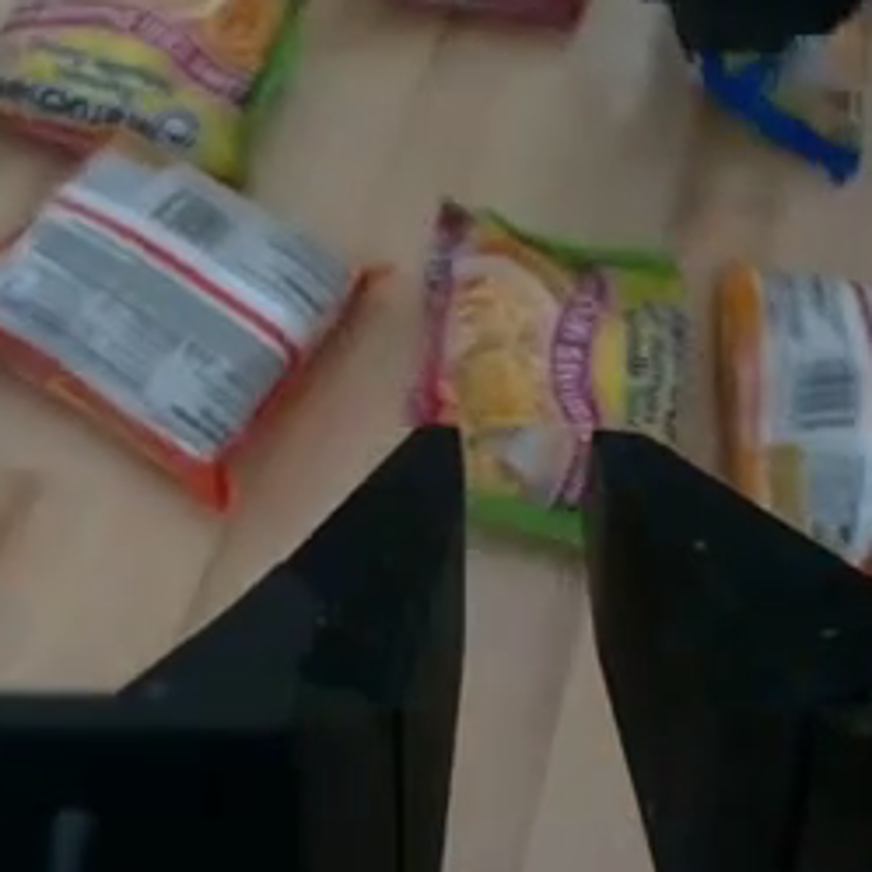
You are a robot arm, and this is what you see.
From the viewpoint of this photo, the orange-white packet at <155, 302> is 43 cm away.
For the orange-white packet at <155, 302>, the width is 12 cm.
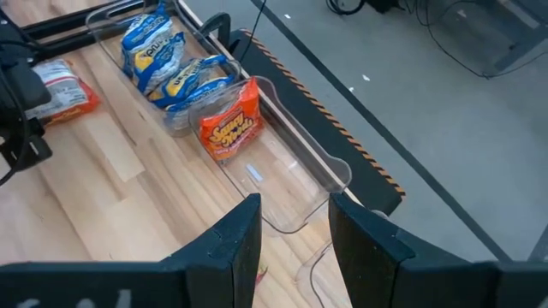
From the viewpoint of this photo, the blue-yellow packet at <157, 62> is 50 cm away.
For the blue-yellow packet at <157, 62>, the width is 6 cm.
